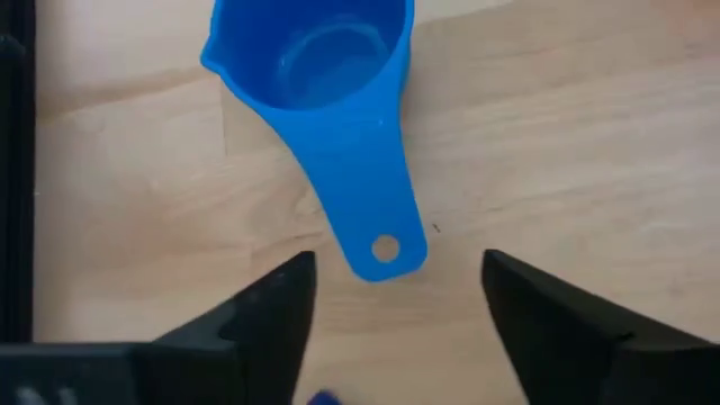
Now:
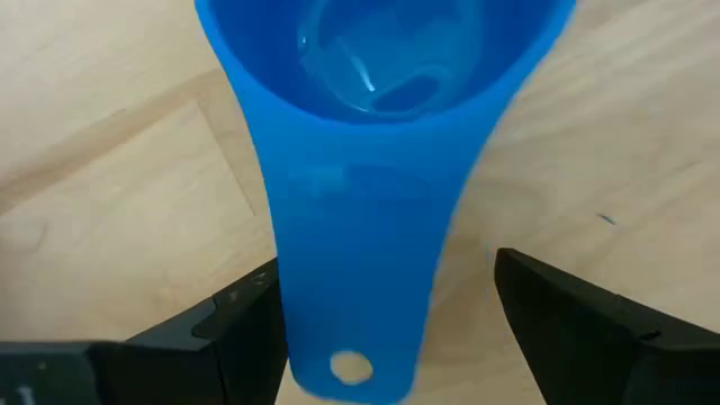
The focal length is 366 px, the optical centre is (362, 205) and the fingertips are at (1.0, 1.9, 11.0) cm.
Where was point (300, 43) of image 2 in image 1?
[280, 65]
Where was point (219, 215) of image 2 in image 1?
[204, 150]
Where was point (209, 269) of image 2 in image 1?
[186, 179]
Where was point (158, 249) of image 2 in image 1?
[161, 158]
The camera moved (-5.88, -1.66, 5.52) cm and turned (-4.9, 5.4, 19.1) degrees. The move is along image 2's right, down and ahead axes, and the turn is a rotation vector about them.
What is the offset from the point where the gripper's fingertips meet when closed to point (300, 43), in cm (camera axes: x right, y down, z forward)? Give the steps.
Same point in image 1: (280, 65)
Lens distortion: small
Without the rotation = (280, 65) rotated by (4.9, -5.4, -19.1) degrees = (190, 67)
Disparity in x = 190 − 300 = -110 px
Pixels from centre = 190 − 362 = -172 px
Depth = (focal length × move right − pixels from centre × move ahead) ÷ disparity = (366 × (-5.88) − (-172) × 5.52) ÷ (-110) = (-2152.08 − (-949.44)) ÷ (-110) = -1202.64 ÷ (-110) = 10.9 cm
Right of the camera = (x − centre x) × depth ÷ focal length = (300 − 362) × 10.9 ÷ 366 = -1.8 cm
Down from the camera = (y − centre y) × depth ÷ focal length = (43 − 205) × 10.9 ÷ 366 = -4.8 cm
From the fingertips = (right, down, depth) − fingertips = (-1.8, -4.8, 10.9) − (1.0, 1.9, 11.0) = (-2.8, -6.7, -0.1) cm
Between the fingers? no
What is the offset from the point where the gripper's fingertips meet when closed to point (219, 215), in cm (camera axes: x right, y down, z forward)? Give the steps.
Same point in image 1: (204, 150)
Lens distortion: small
Without the rotation = (204, 150) rotated by (4.9, -5.4, -19.1) degrees = (144, 179)
Disparity in x = 144 − 219 = -75 px
Pixels from centre = 144 − 362 = -218 px
Depth = (focal length × move right − pixels from centre × move ahead) ÷ disparity = (366 × (-5.88) − (-218) × 5.52) ÷ (-75) = (-2152.08 − (-1203.36)) ÷ (-75) = -948.72 ÷ (-75) = 12.6 cm
Right of the camera = (x − centre x) × depth ÷ focal length = (219 − 362) × 12.6 ÷ 366 = -4.9 cm
Down from the camera = (y − centre y) × depth ÷ focal length = (215 − 205) × 12.6 ÷ 366 = 0.3 cm
From the fingertips = (right, down, depth) − fingertips = (-4.9, 0.3, 12.6) − (1.0, 1.9, 11.0) = (-5.9, -1.6, 1.6) cm
Between the fingers? no
